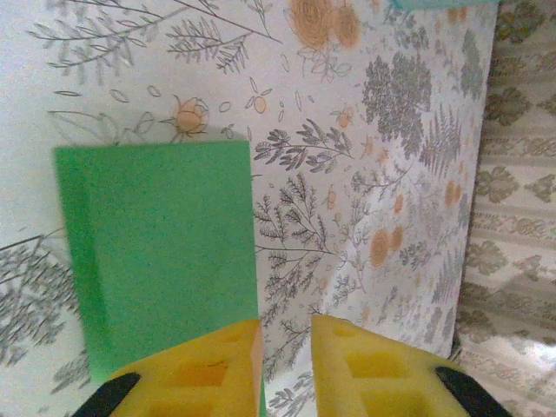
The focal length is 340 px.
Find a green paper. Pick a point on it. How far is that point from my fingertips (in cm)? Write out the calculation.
Where the fingertips would meet: at (287, 332), depth ≈ 9.4 cm
Green paper: at (159, 215), depth ≈ 14.8 cm
Ahead = object depth − fingertip depth = 14.8 − 9.4 = 5.4 cm
Right of the fingertips ≈ -5.5 cm
Down from the fingertips ≈ -3.2 cm
Total distance = √(ahead² + right² + down²) = √(5.4² + (-5.5)² + (-3.2)²) = 8.3 cm
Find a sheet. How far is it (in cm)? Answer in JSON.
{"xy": [354, 97], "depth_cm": 26.9}
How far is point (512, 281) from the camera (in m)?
0.614
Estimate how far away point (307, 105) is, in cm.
22.7
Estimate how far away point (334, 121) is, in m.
0.254
